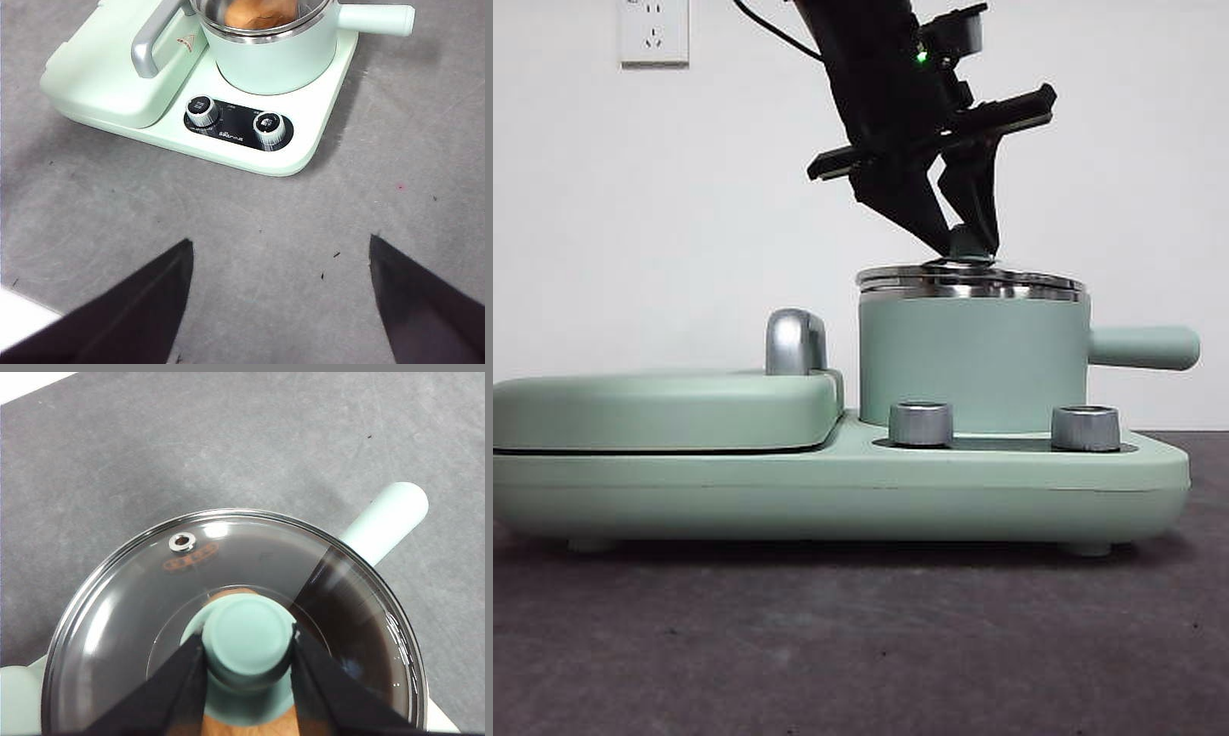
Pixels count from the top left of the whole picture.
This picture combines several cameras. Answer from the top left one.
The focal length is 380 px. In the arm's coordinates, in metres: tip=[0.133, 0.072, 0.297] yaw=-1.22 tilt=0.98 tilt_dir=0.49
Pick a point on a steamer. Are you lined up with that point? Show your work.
Steamer: pixel (272, 53)
Where the gripper would land if lowered straight down: (339, 361)
Offset right in the image ≈ -0.037 m
Offset up in the image ≈ 0.267 m
Image right, in the arm's axes = (cos(yaw), sin(yaw)) = (cos(-1.22), sin(-1.22)) = (0.344, -0.939)
Image up, in the arm's axes = (-sin(yaw), cos(yaw)) = (0.939, 0.344)
Move = offset right * image right + offset up * image up = -0.037 * (0.344, -0.939) + 0.267 * (0.939, 0.344) = (0.238, 0.127) m
Goal = tip + move = (0.133, 0.072) + (0.238, 0.127) = (0.371, 0.199) m
Length of the move = sqrt(0.238^2 + 0.127^2) = 0.270 m
Lined up (within 0.02 m)? 0.270 >= 0.02, so no
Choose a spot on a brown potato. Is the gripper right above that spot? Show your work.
Brown potato: pixel (264, 6)
Where the gripper would land if lowered straight down: (339, 361)
Offset right in the image ≈ -0.042 m
Offset up in the image ≈ 0.323 m
Image right, in the arm's axes = (cos(yaw), sin(yaw)) = (cos(-1.22), sin(-1.22)) = (0.344, -0.939)
Image up, in the arm's axes = (-sin(yaw), cos(yaw)) = (0.939, 0.344)
Move = offset right * image right + offset up * image up = -0.042 * (0.344, -0.939) + 0.323 * (0.939, 0.344) = (0.289, 0.151) m
Goal = tip + move = (0.133, 0.072) + (0.289, 0.151) = (0.422, 0.223) m
Length of the move = sqrt(0.289^2 + 0.151^2) = 0.326 m
Lined up (within 0.02 m)? 0.326 >= 0.02, so no
